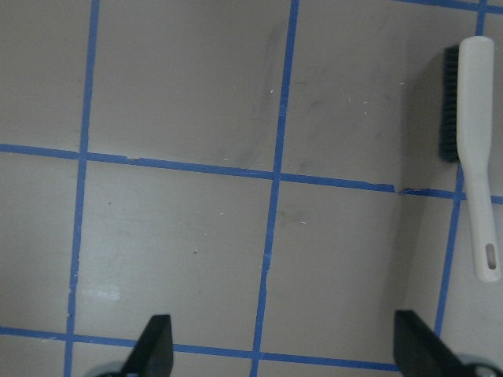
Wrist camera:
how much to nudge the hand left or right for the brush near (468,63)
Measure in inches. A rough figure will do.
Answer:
Just about 9 inches to the right.
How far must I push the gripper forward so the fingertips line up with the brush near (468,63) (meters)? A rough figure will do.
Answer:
That'd be 0.27 meters.
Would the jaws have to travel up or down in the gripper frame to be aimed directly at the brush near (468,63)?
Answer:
It's up in the gripper's frame.
